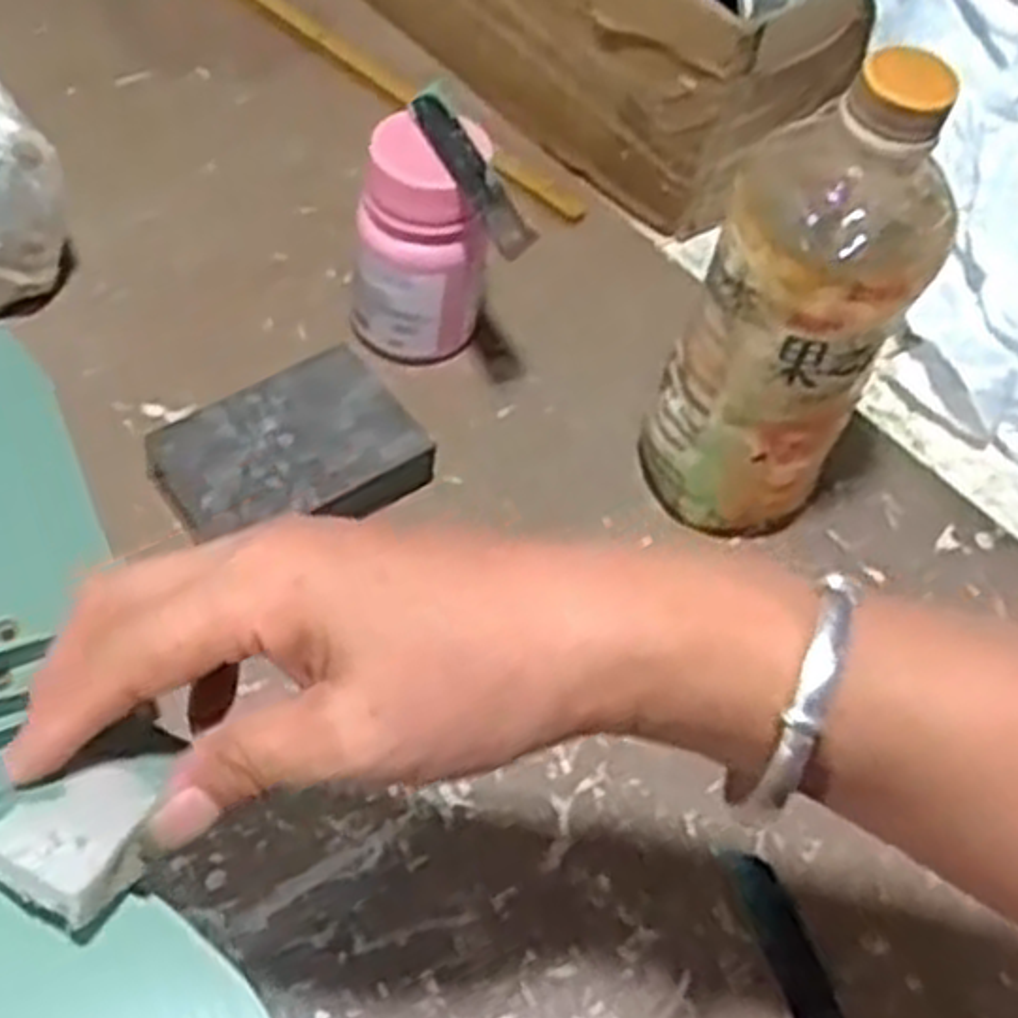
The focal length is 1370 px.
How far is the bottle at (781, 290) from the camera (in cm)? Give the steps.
Endpoints: (934, 52), (671, 514)
Actual size ≈ 19.5 cm
Size in the image = √((934 - 671)² + (514 - 52)²) = 532 px
Depth = focal length × actual size / size in the image = 1370 × 19.5 / 532 = 50.2 cm
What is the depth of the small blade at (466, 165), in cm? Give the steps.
Endpoints: (416, 95), (523, 252)
Actual size ≈ 7.7 cm
Size in the image = √((523 - 416)² + (252 - 95)²) = 190 px
Depth = focal length × actual size / size in the image = 1370 × 7.7 / 190 = 55.5 cm
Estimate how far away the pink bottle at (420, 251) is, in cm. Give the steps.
Endpoints: (406, 109), (391, 359)
Actual size ≈ 10.8 cm
Size in the image = √((406 - 391)² + (359 - 109)²) = 250 px
Depth = focal length × actual size / size in the image = 1370 × 10.8 / 250 = 59.2 cm
